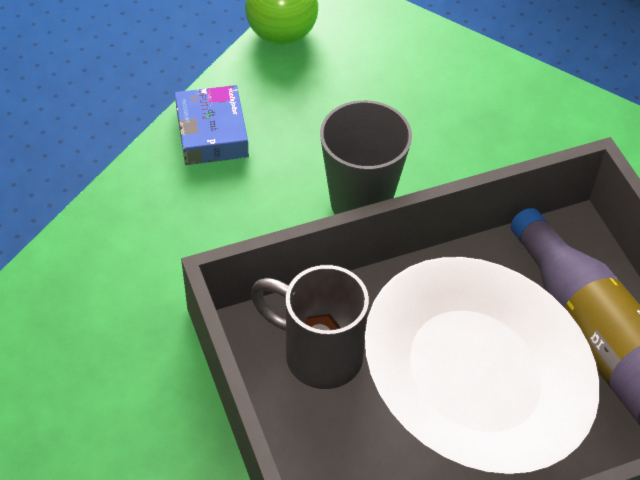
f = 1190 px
Q1. What is the distance between the bottle @ (589, 304) and the box @ (211, 125), measured point to point?
1) 40 cm
2) 58 cm
A1. 1

Q2. Tell me the distance between the camera and the box @ (211, 125).
1) 77 cm
2) 167 cm
3) 113 cm
A2. 3

Q3. From the camera, how far is the mug @ (313, 346)?
1) 94 cm
2) 201 cm
A3. 1

